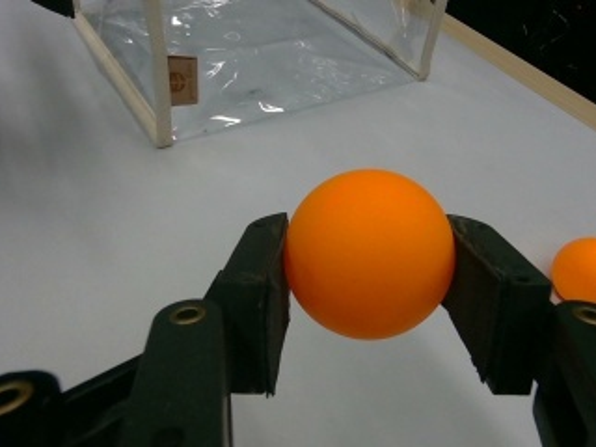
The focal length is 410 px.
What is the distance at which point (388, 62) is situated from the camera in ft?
1.26

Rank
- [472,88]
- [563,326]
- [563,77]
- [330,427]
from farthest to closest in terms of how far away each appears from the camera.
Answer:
[563,77]
[472,88]
[330,427]
[563,326]

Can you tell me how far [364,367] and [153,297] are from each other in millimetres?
107

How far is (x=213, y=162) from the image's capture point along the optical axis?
0.27 m

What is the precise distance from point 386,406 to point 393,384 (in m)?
0.01

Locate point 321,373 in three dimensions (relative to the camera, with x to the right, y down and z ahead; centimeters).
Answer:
(1.1, 6.9, 18.5)

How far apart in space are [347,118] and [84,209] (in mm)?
192

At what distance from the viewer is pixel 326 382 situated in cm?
18.3

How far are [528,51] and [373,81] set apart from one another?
1.60 metres

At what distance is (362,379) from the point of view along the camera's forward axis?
0.18m

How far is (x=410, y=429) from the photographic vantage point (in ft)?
0.56

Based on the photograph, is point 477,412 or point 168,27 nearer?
point 477,412

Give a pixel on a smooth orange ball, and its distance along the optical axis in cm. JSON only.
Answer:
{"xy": [367, 252], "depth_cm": 7.6}

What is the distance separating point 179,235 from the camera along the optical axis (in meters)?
0.23

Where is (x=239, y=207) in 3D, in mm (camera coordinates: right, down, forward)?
(-34, -9, 246)

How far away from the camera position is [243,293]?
0.232 ft

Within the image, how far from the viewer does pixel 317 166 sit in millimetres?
277

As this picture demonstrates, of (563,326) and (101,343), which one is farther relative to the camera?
(101,343)
